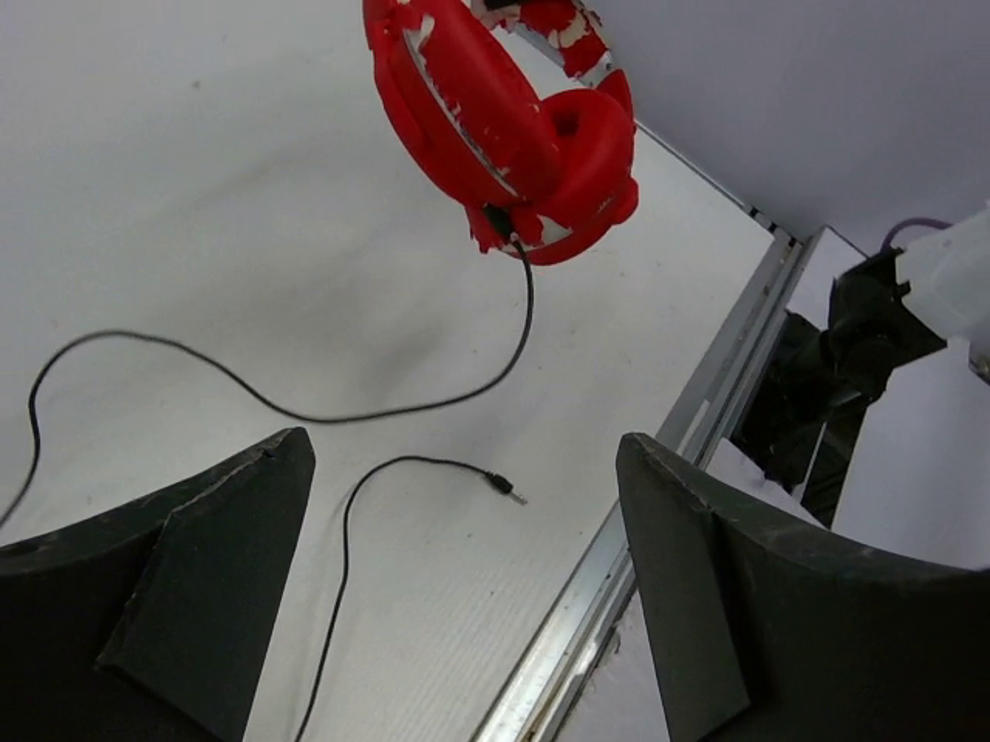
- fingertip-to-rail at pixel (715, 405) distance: 17 inches
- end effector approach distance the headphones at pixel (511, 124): 6 inches
